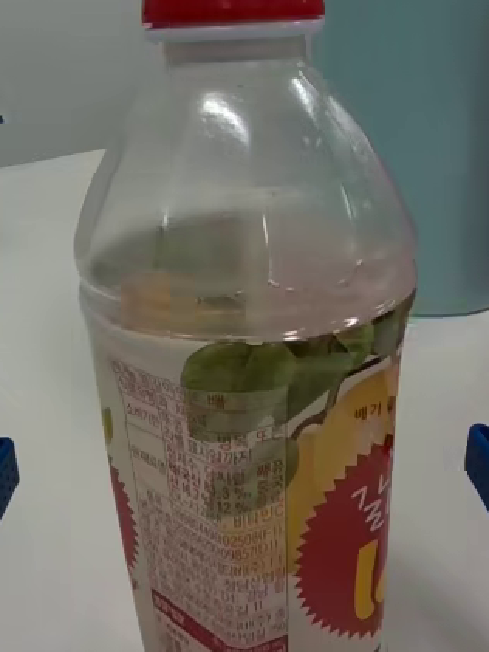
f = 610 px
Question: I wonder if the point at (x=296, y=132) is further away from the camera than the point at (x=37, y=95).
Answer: nope

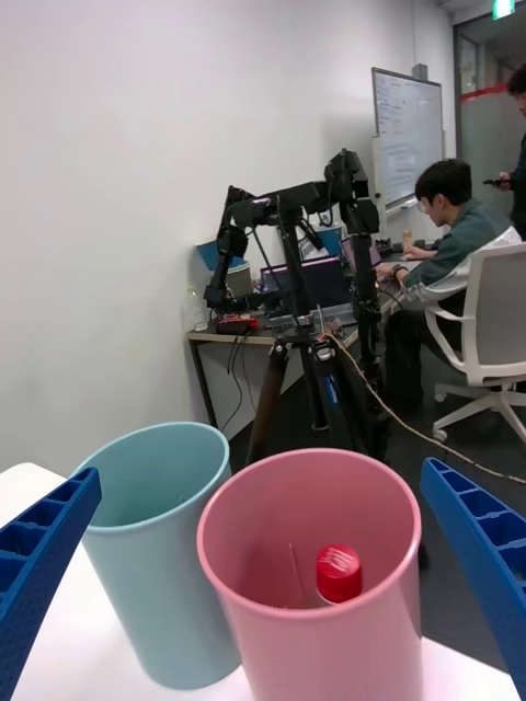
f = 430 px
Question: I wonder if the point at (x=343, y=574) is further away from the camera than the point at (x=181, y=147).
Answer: nope

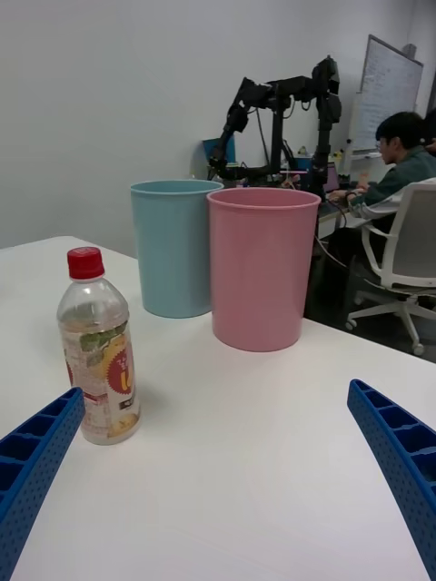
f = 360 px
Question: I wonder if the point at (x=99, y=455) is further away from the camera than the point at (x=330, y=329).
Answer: nope

